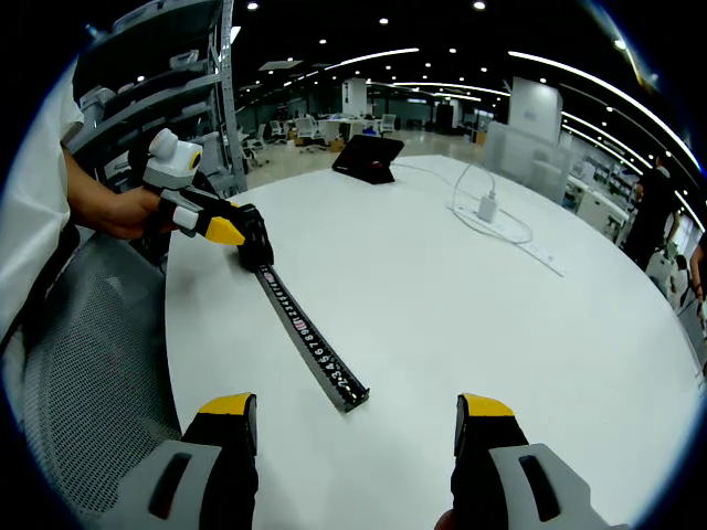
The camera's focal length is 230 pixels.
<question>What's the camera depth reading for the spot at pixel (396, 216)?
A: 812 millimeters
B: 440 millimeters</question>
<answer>B</answer>
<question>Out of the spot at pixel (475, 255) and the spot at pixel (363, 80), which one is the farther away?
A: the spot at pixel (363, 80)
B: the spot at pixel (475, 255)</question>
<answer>A</answer>
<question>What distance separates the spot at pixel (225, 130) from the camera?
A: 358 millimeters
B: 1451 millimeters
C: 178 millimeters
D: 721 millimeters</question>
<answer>D</answer>
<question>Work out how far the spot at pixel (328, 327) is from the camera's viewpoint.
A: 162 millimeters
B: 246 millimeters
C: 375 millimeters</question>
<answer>B</answer>
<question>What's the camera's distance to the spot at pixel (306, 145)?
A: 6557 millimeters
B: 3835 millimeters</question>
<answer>B</answer>
